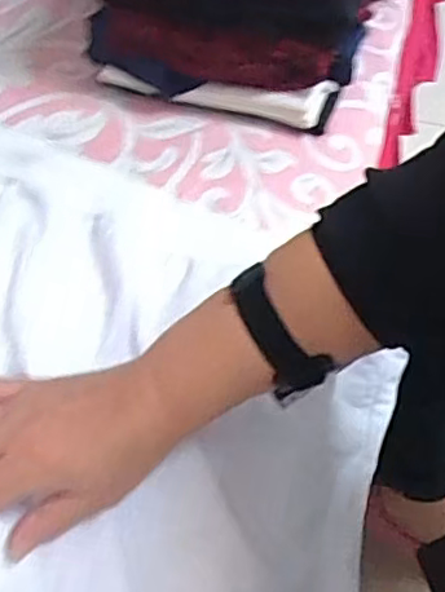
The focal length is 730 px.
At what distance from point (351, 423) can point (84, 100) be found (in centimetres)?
37.5

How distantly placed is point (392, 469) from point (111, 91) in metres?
0.490

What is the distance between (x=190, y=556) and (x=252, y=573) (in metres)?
0.037

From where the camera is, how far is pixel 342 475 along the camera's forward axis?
21.25 inches

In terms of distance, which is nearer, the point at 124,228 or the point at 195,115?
the point at 124,228

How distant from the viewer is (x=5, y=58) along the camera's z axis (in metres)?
0.708

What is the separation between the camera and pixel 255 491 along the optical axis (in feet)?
1.551

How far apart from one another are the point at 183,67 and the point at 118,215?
0.159m

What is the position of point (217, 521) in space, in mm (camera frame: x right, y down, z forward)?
(-1, 130, 448)

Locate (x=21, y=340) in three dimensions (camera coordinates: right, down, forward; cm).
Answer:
(-13.3, 2.8, 51.3)

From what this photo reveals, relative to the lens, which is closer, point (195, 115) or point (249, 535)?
point (249, 535)

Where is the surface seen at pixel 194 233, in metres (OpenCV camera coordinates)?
(-0.020, -0.049, 0.565)

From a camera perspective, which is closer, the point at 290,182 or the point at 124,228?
the point at 124,228

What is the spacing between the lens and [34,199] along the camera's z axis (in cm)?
58.6

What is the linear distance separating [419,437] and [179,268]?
0.360 m

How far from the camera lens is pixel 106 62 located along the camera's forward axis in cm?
66.9

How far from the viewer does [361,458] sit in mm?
553

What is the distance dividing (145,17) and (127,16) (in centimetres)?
1.6

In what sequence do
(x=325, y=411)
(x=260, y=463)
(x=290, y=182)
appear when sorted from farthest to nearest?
(x=290, y=182)
(x=325, y=411)
(x=260, y=463)

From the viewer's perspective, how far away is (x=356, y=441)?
21.88 inches

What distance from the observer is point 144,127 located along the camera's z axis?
660mm

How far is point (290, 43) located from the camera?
0.590 m

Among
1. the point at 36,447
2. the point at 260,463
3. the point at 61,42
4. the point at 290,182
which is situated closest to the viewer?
the point at 36,447
